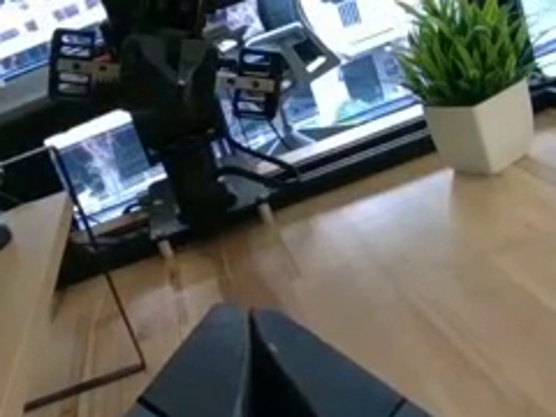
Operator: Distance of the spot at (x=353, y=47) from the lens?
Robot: It's 145.0 inches away.
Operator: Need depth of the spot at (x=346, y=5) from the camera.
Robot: Depth: 143.5 inches.
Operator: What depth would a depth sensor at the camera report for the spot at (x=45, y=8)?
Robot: Roughly 134.0 inches from the viewpoint.
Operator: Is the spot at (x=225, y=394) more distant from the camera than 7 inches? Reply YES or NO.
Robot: NO.
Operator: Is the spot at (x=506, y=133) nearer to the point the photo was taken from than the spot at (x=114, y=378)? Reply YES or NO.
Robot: NO.
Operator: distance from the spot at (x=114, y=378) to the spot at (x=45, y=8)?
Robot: Looks like 125.9 inches.
